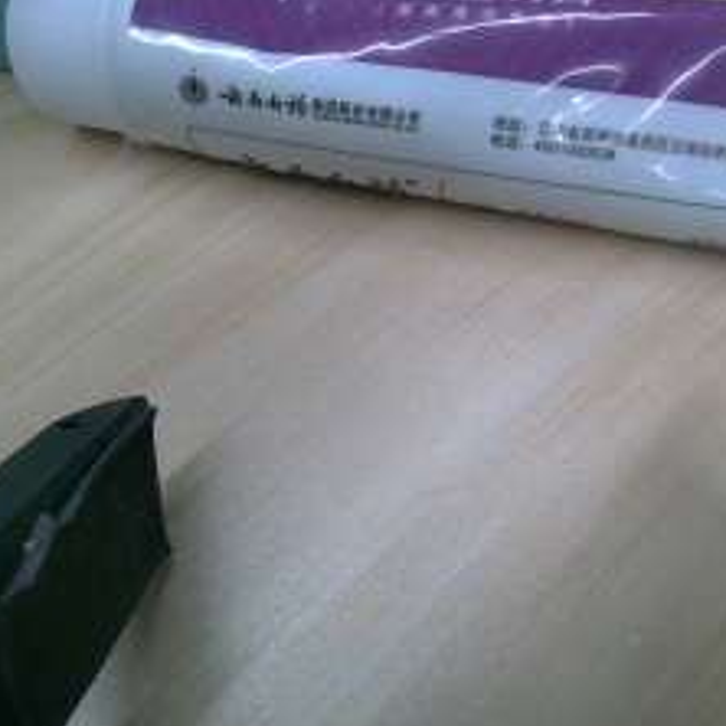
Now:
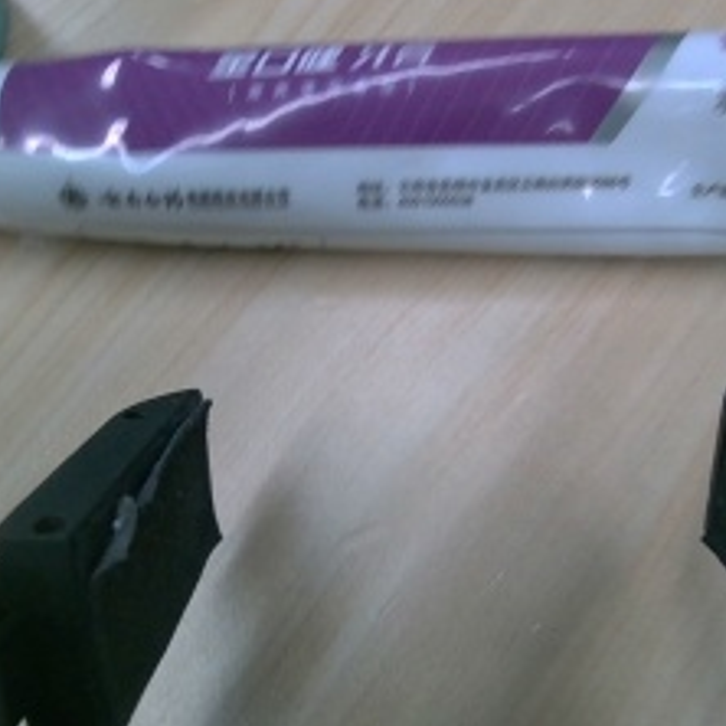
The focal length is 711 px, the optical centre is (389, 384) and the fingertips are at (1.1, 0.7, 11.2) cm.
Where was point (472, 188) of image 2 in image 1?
[616, 141]
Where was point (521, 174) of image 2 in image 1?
[672, 135]
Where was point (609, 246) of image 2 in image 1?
out of view
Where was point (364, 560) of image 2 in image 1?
[437, 527]
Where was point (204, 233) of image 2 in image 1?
[317, 157]
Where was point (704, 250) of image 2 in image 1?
out of view
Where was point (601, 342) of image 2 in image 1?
out of view
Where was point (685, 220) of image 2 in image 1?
out of view
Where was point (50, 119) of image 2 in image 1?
[189, 10]
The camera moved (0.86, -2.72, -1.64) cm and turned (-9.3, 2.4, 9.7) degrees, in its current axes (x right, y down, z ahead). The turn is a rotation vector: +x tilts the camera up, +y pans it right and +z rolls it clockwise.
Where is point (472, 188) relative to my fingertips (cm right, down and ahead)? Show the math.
In image 1: (616, 141)
Lens distortion: small
Corrected for the turn = (616, 141) rotated by (9.3, -2.4, -9.7) degrees = (543, -28)
Disparity in y = -28 - 188 = -216 px
Pixels from centre = -28 - 384 = -412 px
Depth = (focal length · move down - pixels from centre · move ahead) / disparity = (711 · (-2.72) - (-412) · (-1.64)) / (-216) = (-1933.92 - 675.68) / (-216) = -2609.6 / (-216) = 12.1 cm
Right of the camera = (x - centre x) · depth / focal length = (472 - 389) · 12.1 / 711 = 1.4 cm
Down from the camera = (y - centre y) · depth / focal length = (188 - 384) · 12.1 / 711 = -3.3 cm
Offset = (right, down, depth) - fingertips = (1.4, -3.3, 12.1) - (1.1, 0.7, 11.2) = (0.3, -4.0, 0.9) cm
Would the fingertips close on that exact spot? no
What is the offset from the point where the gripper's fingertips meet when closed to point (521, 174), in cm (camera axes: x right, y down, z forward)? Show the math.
In image 1: (672, 135)
Lens distortion: small
Corrected for the turn = (672, 135) rotated by (9.3, -2.4, -9.7) degrees = (600, -44)
Disparity in y = -44 - 174 = -218 px
Pixels from centre = -44 - 384 = -428 px
Depth = (focal length · move down - pixels from centre · move ahead) / disparity = (711 · (-2.72) - (-428) · (-1.64)) / (-218) = (-1933.92 - 701.92) / (-218) = -2635.84 / (-218) = 12.1 cm
Right of the camera = (x - centre x) · depth / focal length = (521 - 389) · 12.1 / 711 = 2.2 cm
Down from the camera = (y - centre y) · depth / focal length = (174 - 384) · 12.1 / 711 = -3.6 cm
Offset = (right, down, depth) - fingertips = (2.2, -3.6, 12.1) - (1.1, 0.7, 11.2) = (1.1, -4.3, 0.9) cm
Would the fingertips close on that exact spot? no
